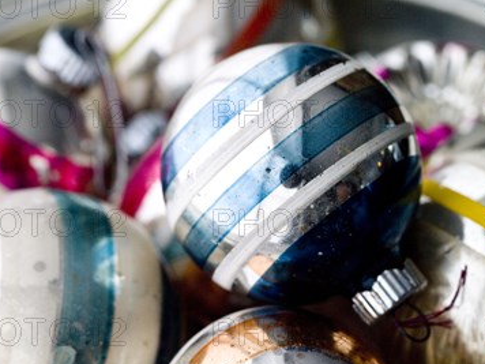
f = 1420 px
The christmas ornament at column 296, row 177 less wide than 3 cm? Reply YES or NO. NO
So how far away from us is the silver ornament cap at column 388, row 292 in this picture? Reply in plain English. 32.8 cm or so.
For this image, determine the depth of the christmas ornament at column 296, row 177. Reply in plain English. Around 31.7 cm.
